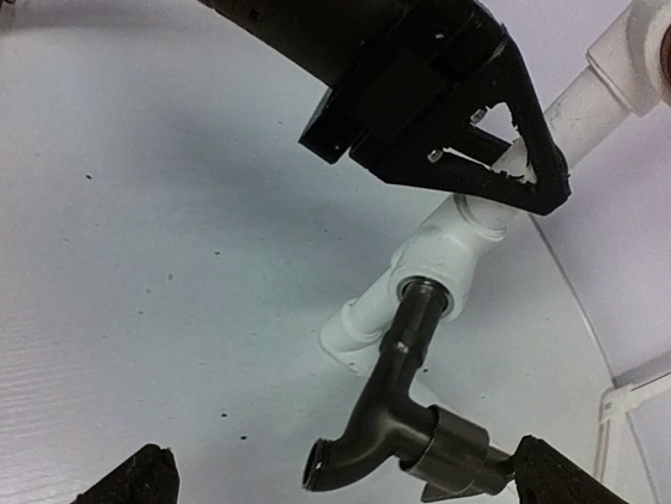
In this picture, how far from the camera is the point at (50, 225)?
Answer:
0.261 m
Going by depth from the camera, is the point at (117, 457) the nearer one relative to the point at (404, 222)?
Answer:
yes
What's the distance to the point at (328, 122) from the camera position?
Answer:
0.120 m
